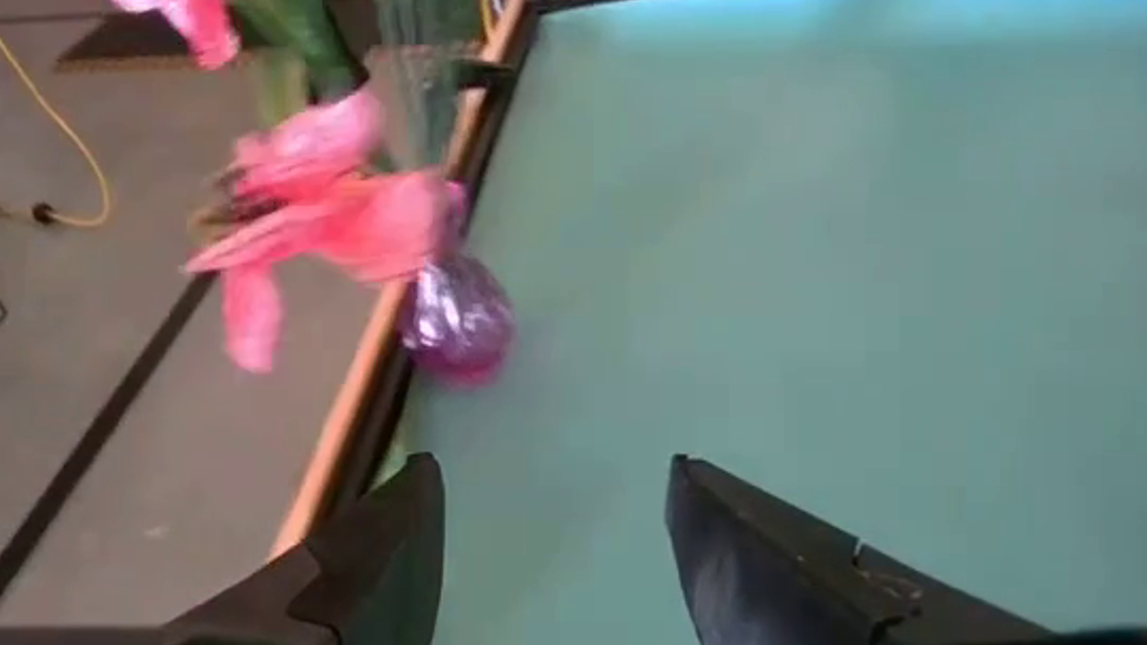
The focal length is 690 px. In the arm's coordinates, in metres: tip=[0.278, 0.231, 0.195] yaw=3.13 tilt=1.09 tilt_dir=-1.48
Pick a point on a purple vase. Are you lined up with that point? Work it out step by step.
Purple vase: pixel (456, 315)
Where the gripper would land, going straight down: below the picture
Gap right in the picture ~ -0.057 m
Gap up in the picture ~ 0.186 m
Picture right, in the arm's axes = (cos(yaw), sin(yaw)) = (cos(3.13), sin(3.13)) = (-1.000, 0.012)
Picture up, in the arm's axes = (-sin(yaw), cos(yaw)) = (-0.012, -1.000)
Move = gap right * picture right + gap up * picture up = -0.057 * (-1.000, 0.012) + 0.186 * (-0.012, -1.000) = (0.055, -0.187) m
Goal = tip + move = (0.278, 0.231) + (0.055, -0.187) = (0.333, 0.044) m
Distance to move = sqrt(0.055**2 + (-0.187)**2) = 0.195 m
Lined up (within 0.02 m)? 0.195 >= 0.02, so no
